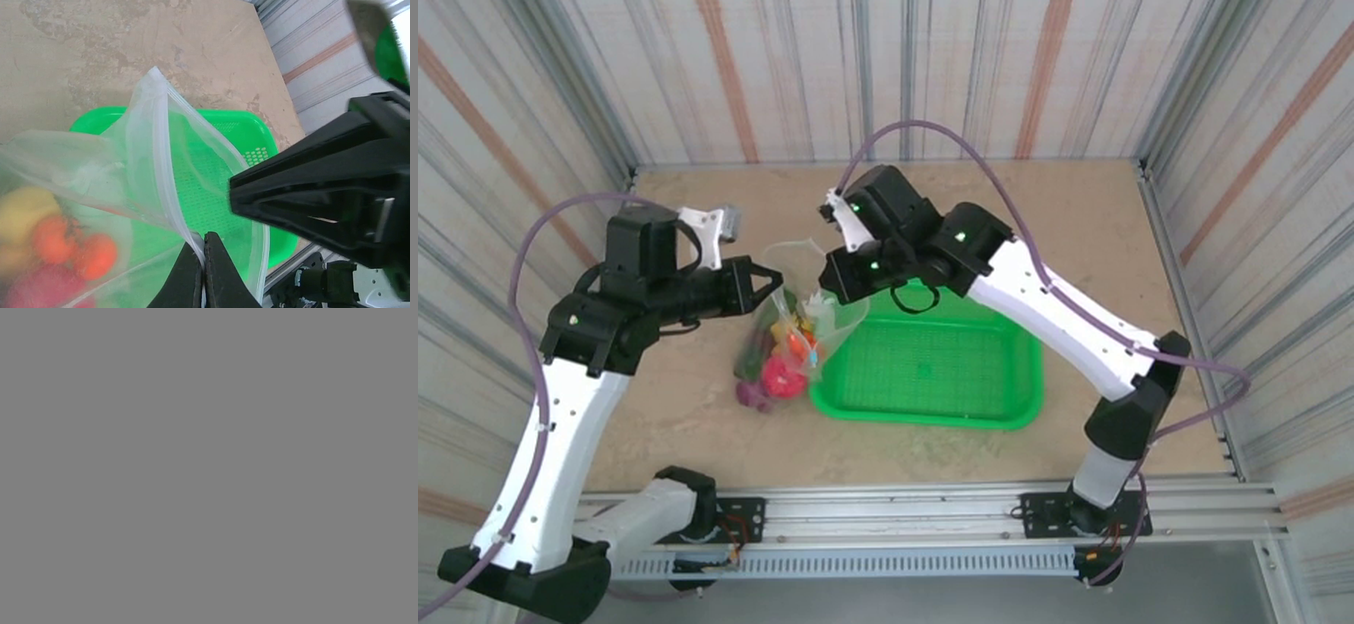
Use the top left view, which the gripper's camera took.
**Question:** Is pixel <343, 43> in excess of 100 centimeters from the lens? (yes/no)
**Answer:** No.

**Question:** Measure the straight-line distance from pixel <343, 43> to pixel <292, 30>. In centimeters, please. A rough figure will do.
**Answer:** Around 17 centimeters.

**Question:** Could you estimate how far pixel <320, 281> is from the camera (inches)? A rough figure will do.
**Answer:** Around 21 inches.

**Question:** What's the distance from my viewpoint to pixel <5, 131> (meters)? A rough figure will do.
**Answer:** Around 0.34 meters.

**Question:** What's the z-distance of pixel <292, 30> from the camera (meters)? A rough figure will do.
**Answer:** Around 0.84 meters.

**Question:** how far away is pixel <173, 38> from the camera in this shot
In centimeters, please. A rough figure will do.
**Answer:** Around 58 centimeters.

